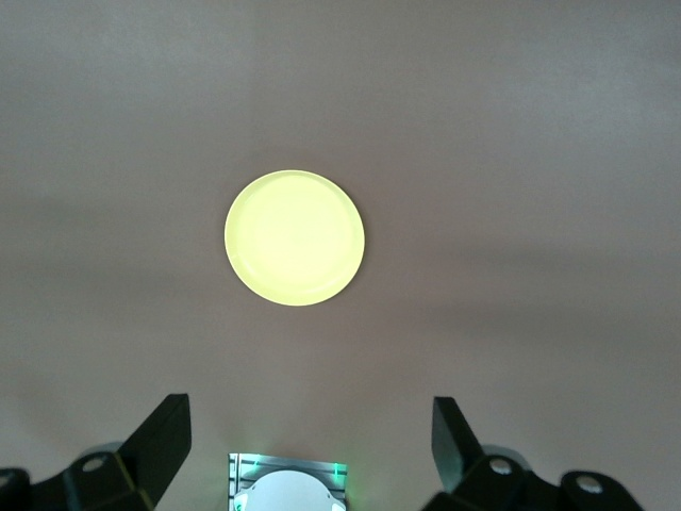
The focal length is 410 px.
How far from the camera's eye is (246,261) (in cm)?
56.6

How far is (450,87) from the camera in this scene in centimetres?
50.4

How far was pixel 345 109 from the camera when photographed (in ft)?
1.691

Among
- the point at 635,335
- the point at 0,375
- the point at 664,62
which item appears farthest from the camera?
the point at 0,375

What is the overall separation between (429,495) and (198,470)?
387mm

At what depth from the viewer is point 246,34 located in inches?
19.46

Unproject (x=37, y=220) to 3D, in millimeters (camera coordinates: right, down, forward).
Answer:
(-425, -50, 567)

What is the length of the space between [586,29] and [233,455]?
0.778 metres

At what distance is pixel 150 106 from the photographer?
1.709ft

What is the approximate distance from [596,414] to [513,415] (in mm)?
126

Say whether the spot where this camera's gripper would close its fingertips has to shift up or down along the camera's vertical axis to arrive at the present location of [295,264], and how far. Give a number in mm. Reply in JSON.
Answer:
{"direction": "up", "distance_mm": 50}

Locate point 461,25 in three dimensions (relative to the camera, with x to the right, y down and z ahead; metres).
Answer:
(0.140, -0.275, 0.484)

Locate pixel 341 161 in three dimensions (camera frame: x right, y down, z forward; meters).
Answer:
(-0.003, -0.124, 0.533)

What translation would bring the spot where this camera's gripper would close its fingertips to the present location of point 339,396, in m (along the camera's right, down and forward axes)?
(0.006, 0.154, 0.468)

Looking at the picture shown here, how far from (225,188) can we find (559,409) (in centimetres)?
59.1

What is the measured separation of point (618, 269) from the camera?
0.562 metres

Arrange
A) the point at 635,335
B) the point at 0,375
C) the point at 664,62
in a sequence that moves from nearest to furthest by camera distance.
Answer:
the point at 664,62, the point at 635,335, the point at 0,375

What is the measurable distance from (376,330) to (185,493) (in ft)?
1.458

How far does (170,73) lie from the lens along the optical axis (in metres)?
0.509

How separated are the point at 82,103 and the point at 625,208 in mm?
718

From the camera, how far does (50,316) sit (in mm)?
608

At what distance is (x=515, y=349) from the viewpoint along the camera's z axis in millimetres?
601

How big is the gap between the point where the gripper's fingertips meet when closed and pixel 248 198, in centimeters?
41.8

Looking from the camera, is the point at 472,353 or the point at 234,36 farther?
the point at 472,353

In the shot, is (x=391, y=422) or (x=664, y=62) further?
(x=391, y=422)

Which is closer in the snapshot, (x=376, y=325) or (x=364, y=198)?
(x=364, y=198)

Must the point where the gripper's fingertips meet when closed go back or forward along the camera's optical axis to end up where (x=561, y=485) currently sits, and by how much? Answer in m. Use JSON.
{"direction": "back", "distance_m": 0.065}
